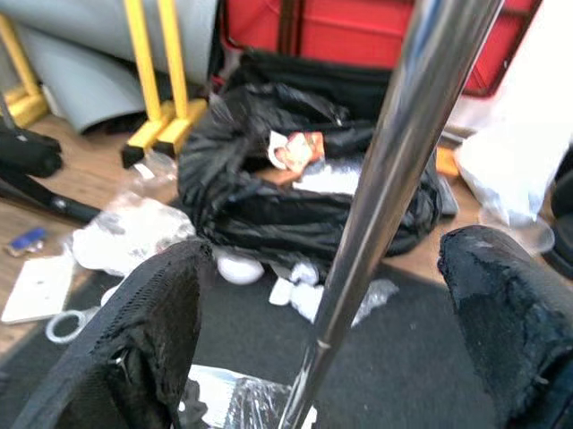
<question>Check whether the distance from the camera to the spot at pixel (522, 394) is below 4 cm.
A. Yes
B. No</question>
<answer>B.</answer>
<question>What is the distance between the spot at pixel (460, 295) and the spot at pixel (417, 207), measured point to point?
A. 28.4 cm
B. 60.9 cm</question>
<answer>B.</answer>
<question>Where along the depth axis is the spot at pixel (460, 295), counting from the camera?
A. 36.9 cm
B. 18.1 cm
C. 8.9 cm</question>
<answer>C.</answer>
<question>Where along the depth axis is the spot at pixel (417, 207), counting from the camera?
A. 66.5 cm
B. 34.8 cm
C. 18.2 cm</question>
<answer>A.</answer>
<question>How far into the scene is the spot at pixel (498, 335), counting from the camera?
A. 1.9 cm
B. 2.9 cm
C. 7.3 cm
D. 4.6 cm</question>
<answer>C.</answer>
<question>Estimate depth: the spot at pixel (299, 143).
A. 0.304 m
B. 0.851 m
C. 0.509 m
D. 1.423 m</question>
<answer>B.</answer>
